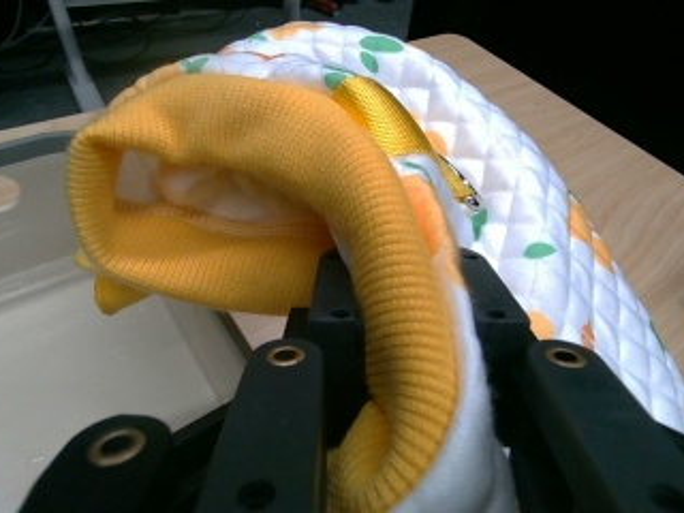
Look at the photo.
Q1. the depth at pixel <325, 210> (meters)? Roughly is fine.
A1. 0.09 meters

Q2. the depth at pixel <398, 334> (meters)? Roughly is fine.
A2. 0.08 meters

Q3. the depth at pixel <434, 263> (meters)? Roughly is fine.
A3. 0.08 meters

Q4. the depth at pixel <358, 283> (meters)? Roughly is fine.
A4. 0.08 meters

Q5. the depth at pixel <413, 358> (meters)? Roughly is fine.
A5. 0.07 meters

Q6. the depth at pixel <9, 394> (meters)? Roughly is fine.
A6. 0.25 meters

